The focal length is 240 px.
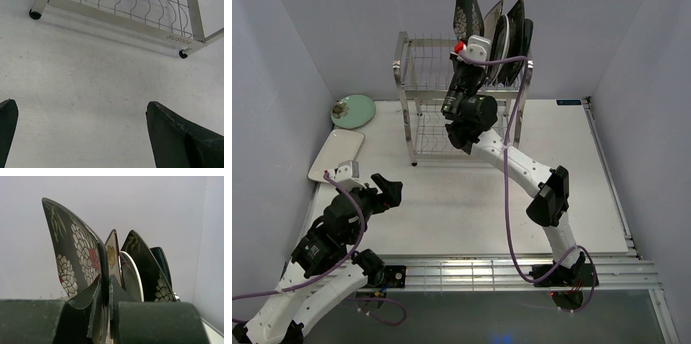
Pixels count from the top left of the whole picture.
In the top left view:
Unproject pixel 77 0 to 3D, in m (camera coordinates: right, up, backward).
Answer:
(-0.073, 0.179, -0.496)

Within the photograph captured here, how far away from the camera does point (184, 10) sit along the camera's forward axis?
68.4 centimetres

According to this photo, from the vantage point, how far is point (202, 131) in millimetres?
98

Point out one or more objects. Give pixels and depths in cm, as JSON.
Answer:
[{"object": "worktop", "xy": [82, 77], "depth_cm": 44.7}]

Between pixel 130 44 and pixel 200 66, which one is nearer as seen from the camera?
pixel 130 44

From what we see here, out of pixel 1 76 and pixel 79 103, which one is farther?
pixel 79 103

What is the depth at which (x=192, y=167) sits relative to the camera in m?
0.09

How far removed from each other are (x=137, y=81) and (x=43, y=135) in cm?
23.1

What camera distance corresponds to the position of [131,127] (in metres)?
0.47

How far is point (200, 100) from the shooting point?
599 mm

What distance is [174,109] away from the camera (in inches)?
21.47

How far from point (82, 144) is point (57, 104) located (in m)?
0.08

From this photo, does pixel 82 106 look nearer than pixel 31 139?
No

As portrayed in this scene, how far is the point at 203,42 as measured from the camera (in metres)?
0.55

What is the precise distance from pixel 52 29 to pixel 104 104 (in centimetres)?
17.7

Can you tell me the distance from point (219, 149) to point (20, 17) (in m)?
0.42

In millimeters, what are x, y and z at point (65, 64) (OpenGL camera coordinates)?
(-87, 36, -438)

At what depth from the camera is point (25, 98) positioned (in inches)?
14.97
